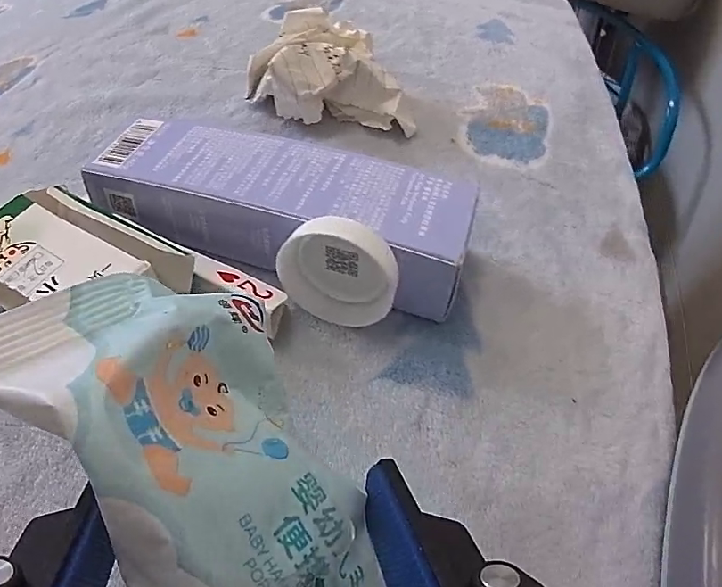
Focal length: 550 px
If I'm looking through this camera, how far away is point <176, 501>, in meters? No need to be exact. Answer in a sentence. That's 0.09 m.
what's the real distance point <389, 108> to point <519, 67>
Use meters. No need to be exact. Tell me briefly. Roughly 0.14 m.
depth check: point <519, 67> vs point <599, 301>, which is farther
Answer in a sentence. That's point <519, 67>.
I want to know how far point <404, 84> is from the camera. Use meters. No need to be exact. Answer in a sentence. Its depth is about 0.31 m.
